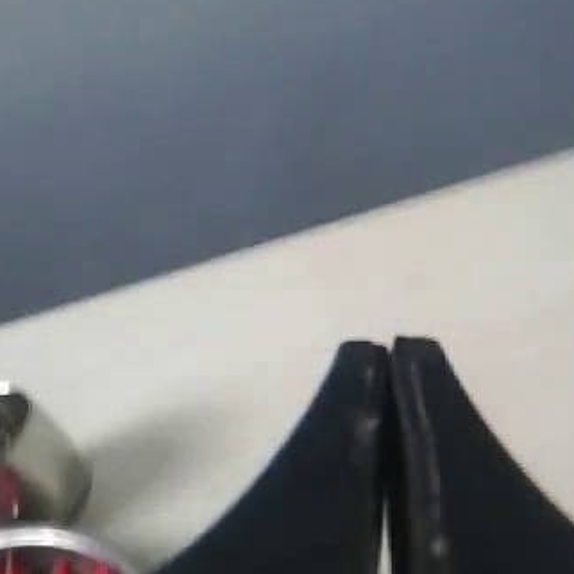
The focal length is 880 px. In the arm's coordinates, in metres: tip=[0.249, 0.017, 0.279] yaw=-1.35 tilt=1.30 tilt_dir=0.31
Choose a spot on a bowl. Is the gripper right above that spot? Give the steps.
Bowl: at (36, 544)
Going straight down, the gripper lands: below the picture
Error right in the picture ~ -0.275 m
Error up in the picture ~ 0.180 m
Picture right, in the arm's axes = (cos(yaw), sin(yaw)) = (cos(-1.35), sin(-1.35)) = (0.219, -0.976)
Picture up, in the arm's axes = (-sin(yaw), cos(yaw)) = (0.976, 0.219)
Move = error right * picture right + error up * picture up = -0.275 * (0.219, -0.976) + 0.180 * (0.976, 0.219) = (0.115, 0.308) m
Target = tip + move = (0.249, 0.017) + (0.115, 0.308) = (0.364, 0.325) m
Distance to move = sqrt(0.115**2 + 0.308**2) = 0.329 m
Lined up (within 0.02 m)? 0.329 >= 0.02, so no
